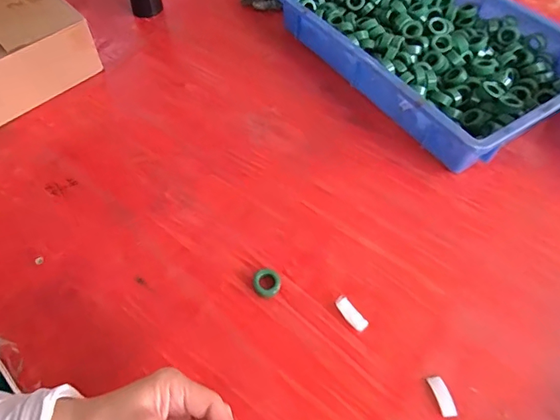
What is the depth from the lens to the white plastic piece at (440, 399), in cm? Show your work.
Edge pixels: (433, 376), (452, 418)
Physical size across the view: about 4.5 cm
Apparent size = sqrt((452 - 433)^2 + (418 - 376)^2) = 46 px
Focal length: about 430 px
Distance = focal length * physical size / apparent size = 430 * 4.5 / 46 = 42.1 cm
